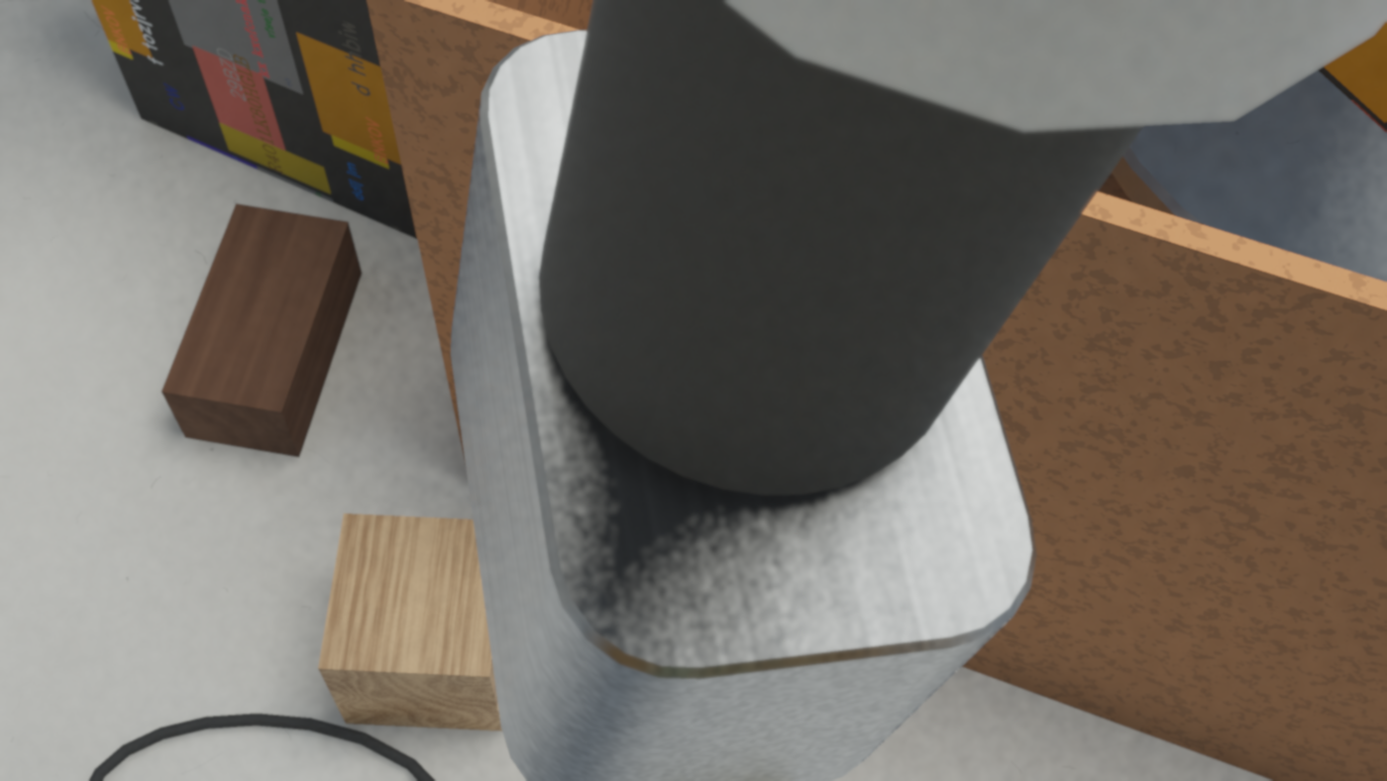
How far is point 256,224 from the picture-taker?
0.52 meters

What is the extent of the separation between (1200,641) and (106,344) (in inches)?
13.87

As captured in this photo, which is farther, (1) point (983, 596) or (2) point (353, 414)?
(2) point (353, 414)

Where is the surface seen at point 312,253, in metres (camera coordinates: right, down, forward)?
(-0.121, -0.044, 0.519)

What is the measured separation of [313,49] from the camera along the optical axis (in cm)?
49.1

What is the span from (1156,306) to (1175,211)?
0.10 metres

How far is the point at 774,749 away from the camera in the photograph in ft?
0.65

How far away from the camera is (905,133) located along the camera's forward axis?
119mm

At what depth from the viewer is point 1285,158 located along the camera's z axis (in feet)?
1.57

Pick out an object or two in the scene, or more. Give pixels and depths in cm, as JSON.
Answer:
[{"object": "cube", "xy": [409, 625], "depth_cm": 44.0}]

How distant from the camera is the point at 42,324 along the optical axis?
53.8cm

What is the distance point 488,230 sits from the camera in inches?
7.61

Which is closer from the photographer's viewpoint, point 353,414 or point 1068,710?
point 1068,710

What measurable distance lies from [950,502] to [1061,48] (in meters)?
0.09

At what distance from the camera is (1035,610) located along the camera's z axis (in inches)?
17.22

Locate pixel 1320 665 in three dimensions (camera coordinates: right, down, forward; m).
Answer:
(0.156, 0.068, 0.405)

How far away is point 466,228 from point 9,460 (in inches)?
13.95
